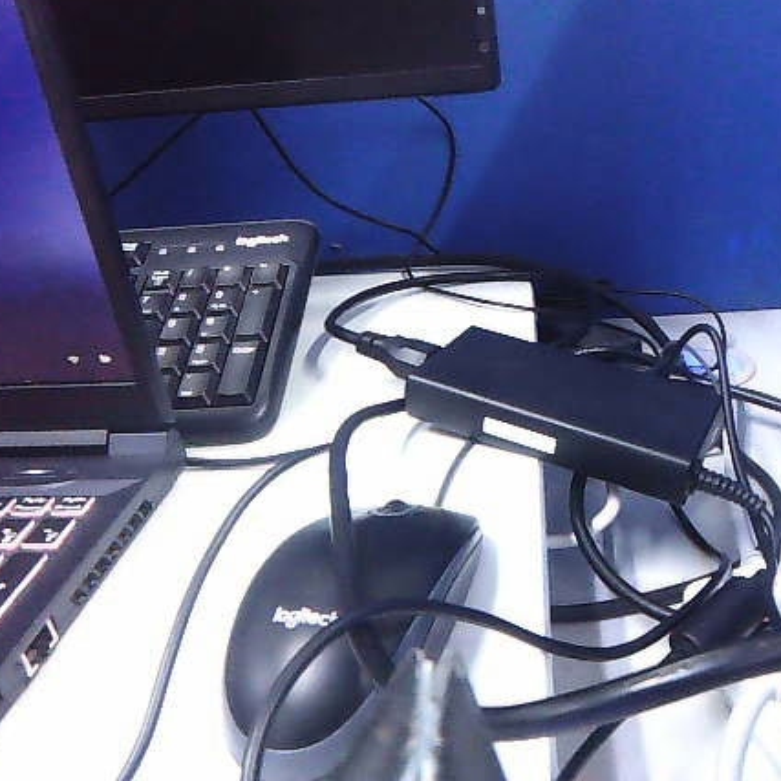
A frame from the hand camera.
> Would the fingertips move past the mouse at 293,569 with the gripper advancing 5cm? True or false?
false
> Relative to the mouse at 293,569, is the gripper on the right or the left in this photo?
right
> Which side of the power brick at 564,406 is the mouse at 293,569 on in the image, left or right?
left
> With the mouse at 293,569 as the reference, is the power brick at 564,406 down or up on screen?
up
